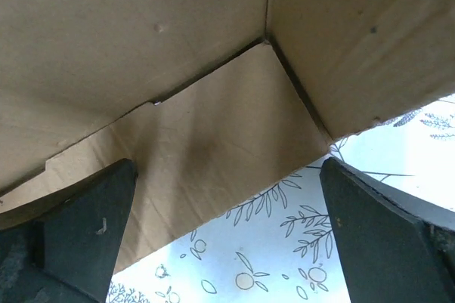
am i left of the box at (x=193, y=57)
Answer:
No.
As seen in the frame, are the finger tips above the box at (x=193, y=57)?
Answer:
No.
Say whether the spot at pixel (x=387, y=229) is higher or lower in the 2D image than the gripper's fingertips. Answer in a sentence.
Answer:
The spot at pixel (x=387, y=229) is lower in the 2D image.
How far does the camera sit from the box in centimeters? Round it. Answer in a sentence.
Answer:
The distance from the camera to the box comes out to 13 centimetres.
